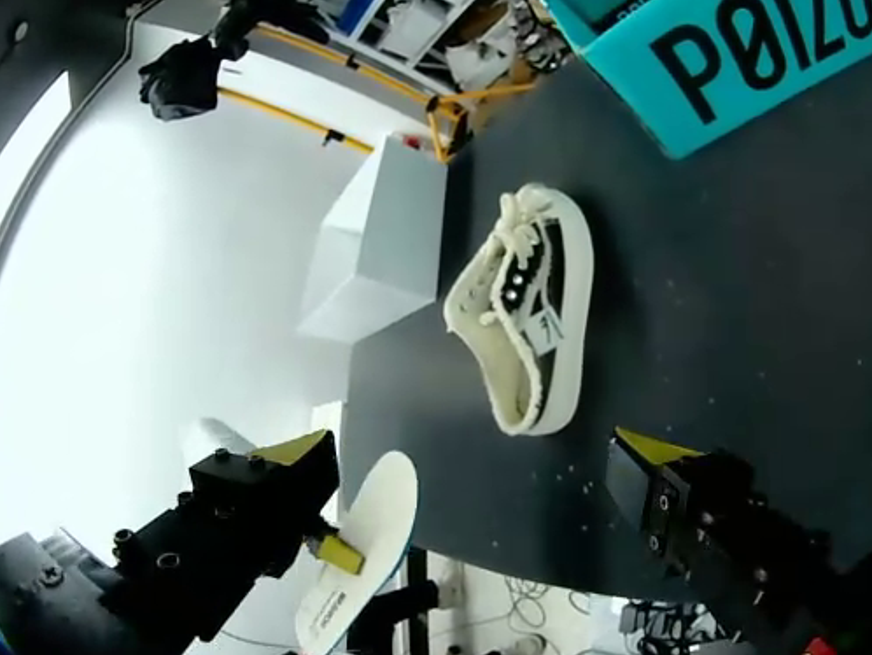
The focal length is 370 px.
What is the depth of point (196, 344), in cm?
126.3
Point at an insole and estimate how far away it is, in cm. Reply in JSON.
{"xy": [337, 571], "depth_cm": 26.3}
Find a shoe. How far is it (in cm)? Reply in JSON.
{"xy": [526, 319], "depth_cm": 31.5}
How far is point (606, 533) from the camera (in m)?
0.262
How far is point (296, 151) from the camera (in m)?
1.782
